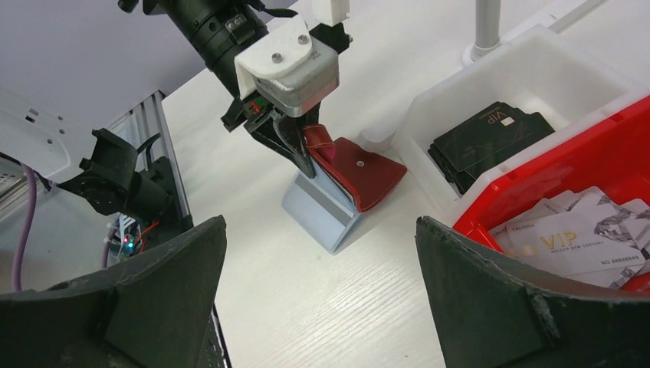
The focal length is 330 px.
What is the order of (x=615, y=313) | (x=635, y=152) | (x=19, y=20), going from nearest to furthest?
(x=615, y=313) → (x=635, y=152) → (x=19, y=20)

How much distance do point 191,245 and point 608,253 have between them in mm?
322

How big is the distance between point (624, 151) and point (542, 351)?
0.307 metres

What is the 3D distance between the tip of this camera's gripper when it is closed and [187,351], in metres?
0.071

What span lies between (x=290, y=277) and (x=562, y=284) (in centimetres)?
33.3

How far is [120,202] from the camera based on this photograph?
428 mm

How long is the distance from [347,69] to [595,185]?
0.347 meters

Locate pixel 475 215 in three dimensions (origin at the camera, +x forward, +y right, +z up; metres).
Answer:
(0.283, 0.130, -0.026)

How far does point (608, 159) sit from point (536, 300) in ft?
0.996

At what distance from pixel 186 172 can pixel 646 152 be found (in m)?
0.561

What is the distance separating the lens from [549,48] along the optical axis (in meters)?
0.315

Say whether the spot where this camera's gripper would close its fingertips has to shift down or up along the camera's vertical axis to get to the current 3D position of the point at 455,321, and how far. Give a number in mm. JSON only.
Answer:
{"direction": "down", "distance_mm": 26}

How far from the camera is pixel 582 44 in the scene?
0.378 m

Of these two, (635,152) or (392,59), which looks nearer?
(635,152)

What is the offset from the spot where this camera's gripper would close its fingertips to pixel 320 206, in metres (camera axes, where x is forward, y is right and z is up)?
(0.237, -0.002, -0.008)

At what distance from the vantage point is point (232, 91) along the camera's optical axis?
0.878 feet

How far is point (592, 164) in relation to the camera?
11.14 inches

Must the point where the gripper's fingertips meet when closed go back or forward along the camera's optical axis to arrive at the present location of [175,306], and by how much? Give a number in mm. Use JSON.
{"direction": "back", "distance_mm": 52}

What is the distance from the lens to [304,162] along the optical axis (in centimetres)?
31.8

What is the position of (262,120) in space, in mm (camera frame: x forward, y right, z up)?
(268, -49, 52)

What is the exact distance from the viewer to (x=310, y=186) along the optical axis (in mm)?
390

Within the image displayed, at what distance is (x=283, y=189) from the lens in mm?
448

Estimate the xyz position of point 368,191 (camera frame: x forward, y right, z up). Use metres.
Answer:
(0.381, 0.052, -0.007)

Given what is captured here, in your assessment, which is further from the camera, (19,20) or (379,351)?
(19,20)

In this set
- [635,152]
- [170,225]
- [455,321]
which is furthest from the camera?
[170,225]

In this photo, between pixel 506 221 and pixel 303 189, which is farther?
pixel 303 189

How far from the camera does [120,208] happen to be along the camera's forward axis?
0.439m
